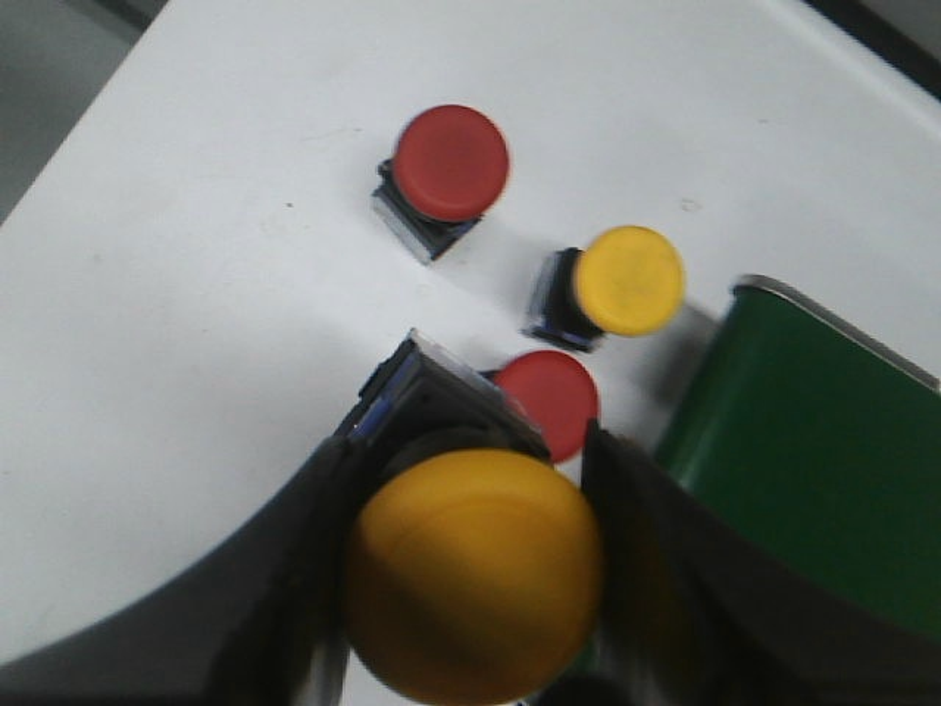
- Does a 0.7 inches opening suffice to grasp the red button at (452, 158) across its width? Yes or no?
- no
